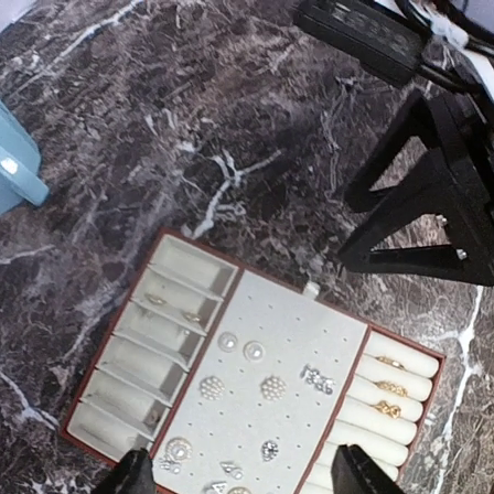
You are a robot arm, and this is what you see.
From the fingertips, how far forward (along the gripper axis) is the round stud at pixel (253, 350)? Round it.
12 centimetres.
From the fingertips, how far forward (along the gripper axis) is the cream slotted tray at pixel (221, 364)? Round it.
12 centimetres.
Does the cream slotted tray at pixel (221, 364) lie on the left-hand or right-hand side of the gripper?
Left.
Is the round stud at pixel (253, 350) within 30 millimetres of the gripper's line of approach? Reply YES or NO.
NO.
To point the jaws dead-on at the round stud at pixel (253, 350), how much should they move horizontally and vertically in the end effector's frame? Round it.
It's 1 centimetre right and 5 centimetres down in the gripper's frame.
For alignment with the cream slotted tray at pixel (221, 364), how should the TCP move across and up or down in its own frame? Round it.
1 centimetre left, then 6 centimetres down.
